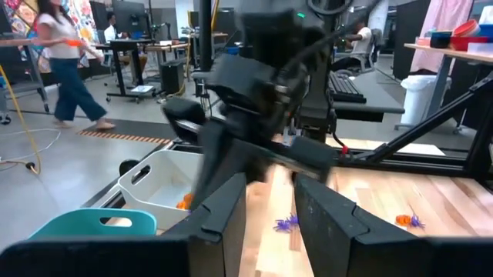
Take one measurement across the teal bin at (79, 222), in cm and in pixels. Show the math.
True size ≈ 14.0 cm
Edges: (46, 224), (156, 220)
Size in pixels = √((156 - 46)² + (224 - 220)²) = 110 px
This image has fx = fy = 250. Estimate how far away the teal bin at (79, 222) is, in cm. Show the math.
Distance = focal length × true size / size in pixels = 250 × 14.0 / 110 = 31.8 cm
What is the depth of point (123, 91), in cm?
414.0
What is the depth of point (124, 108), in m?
3.768
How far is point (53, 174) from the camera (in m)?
2.146
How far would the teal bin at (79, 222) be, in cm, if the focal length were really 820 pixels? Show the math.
Distance = focal length × true size / size in pixels = 820 × 14.0 / 110 = 104.4 cm
